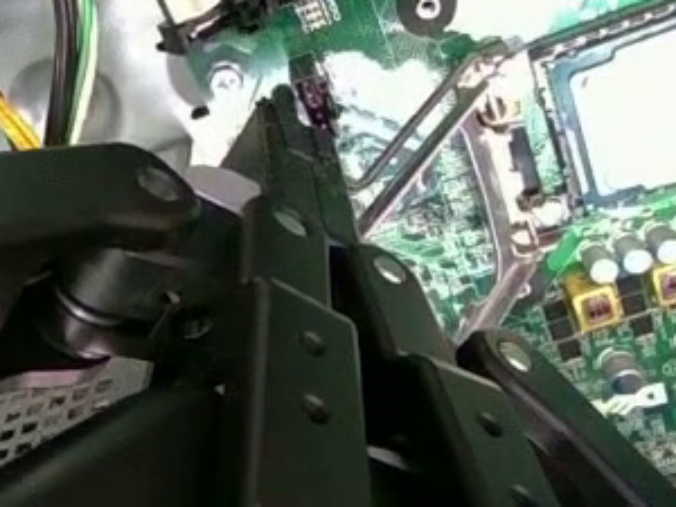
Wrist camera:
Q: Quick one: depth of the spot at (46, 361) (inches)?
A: It's about 4.1 inches away.
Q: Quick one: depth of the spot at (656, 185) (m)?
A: Approximately 0.202 metres.
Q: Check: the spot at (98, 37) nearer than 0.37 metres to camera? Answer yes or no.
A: Yes.
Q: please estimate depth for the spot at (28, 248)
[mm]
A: The spot at (28, 248) sits about 92 millimetres away.
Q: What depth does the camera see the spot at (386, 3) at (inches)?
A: The spot at (386, 3) sits about 7.1 inches away.
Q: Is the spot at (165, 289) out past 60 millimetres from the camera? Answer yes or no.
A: Yes.
